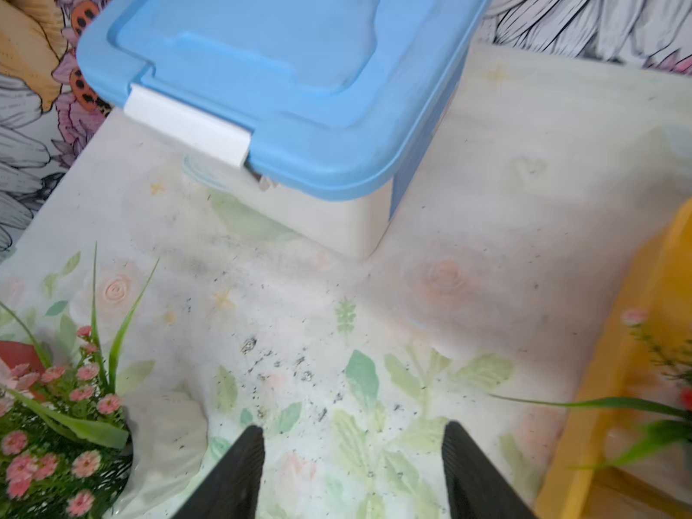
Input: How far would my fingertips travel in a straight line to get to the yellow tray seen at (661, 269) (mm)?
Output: About 257 millimetres from the yellow tray seen at (661, 269).
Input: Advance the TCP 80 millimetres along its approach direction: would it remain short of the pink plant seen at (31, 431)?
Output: No.
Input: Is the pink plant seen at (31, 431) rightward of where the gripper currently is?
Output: No.
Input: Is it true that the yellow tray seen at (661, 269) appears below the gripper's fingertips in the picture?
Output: No.
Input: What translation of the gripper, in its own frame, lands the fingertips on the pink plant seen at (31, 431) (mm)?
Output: The TCP reaches the pink plant seen at (31, 431) after a tool-frame translation of 179 millimetres left, 60 millimetres down and 44 millimetres forward.
